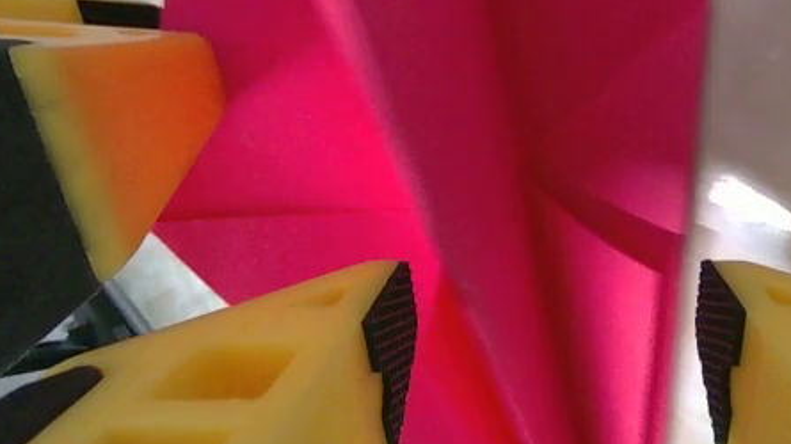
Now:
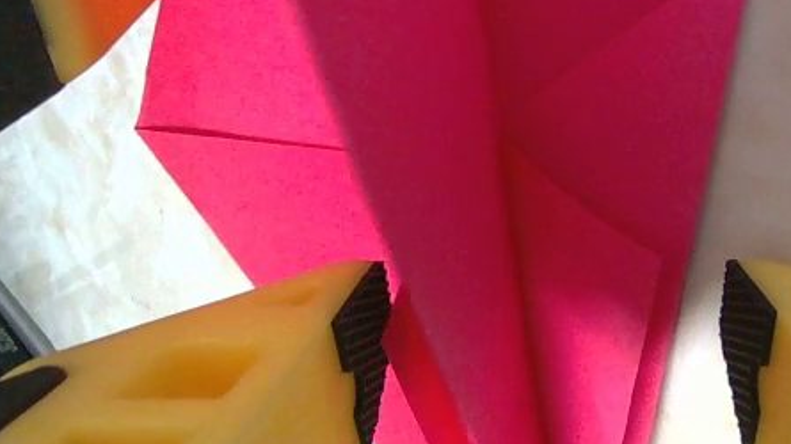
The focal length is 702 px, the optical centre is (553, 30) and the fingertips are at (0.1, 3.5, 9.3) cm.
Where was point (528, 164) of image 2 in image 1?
[544, 194]
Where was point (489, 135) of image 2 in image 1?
[508, 171]
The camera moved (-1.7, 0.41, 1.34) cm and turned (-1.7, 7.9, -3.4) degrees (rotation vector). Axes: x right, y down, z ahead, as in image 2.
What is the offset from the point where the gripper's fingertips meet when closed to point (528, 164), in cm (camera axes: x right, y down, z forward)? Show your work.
In image 1: (544, 194)
Lens distortion: small
Corrected for the turn = (544, 194) rotated by (1.7, -7.9, 3.4) degrees = (438, 170)
Disparity in x = 438 − 528 = -90 px
Pixels from centre = 438 − 553 = -115 px
Depth = (focal length × move right − pixels from centre × move ahead) / disparity = (702 × (-1.7) − (-115) × 1.34) / (-90) = (-1193.4 − (-154.1)) / (-90) = -1039.3 / (-90) = 11.5 cm
Right of the camera = (x − centre x) × depth / focal length = (528 − 553) × 11.5 / 702 = -0.4 cm
Down from the camera = (y − centre y) × depth / focal length = (164 − 30) × 11.5 / 702 = 2.2 cm
Offset = (right, down, depth) − fingertips = (-0.4, 2.2, 11.5) − (0.1, 3.5, 9.3) = (-0.5, -1.3, 2.2) cm
Is that point where the fingertips would close? no
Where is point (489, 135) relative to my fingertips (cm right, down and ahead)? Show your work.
In image 1: (508, 171)
Lens distortion: small
Corrected for the turn = (508, 171) rotated by (1.7, -7.9, 3.4) degrees = (402, 146)
Disparity in x = 402 − 489 = -87 px
Pixels from centre = 402 − 553 = -151 px
Depth = (focal length × move right − pixels from centre × move ahead) / disparity = (702 × (-1.7) − (-151) × 1.34) / (-87) = (-1193.4 − (-202.34)) / (-87) = -991.06 / (-87) = 11.4 cm
Right of the camera = (x − centre x) × depth / focal length = (489 − 553) × 11.4 / 702 = -1.0 cm
Down from the camera = (y − centre y) × depth / focal length = (135 − 30) × 11.4 / 702 = 1.7 cm
Offset = (right, down, depth) − fingertips = (-1.0, 1.7, 11.4) − (0.1, 3.5, 9.3) = (-1.1, -1.8, 2.1) cm
Is that point where the fingertips would close? no
